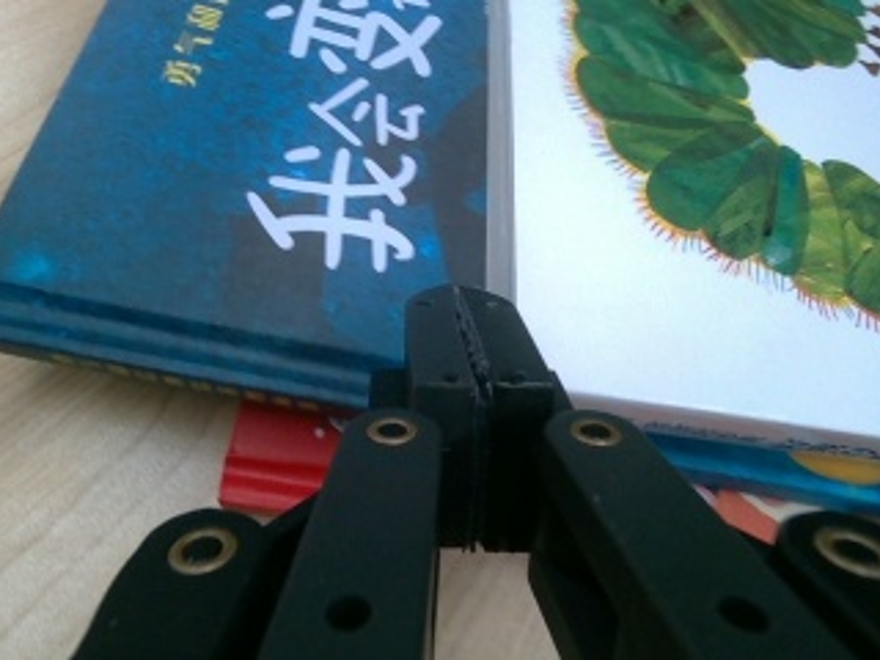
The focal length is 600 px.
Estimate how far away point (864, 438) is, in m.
0.110
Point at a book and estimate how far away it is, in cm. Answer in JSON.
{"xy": [243, 199], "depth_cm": 12.0}
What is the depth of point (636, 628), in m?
0.052
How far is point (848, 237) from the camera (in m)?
0.129
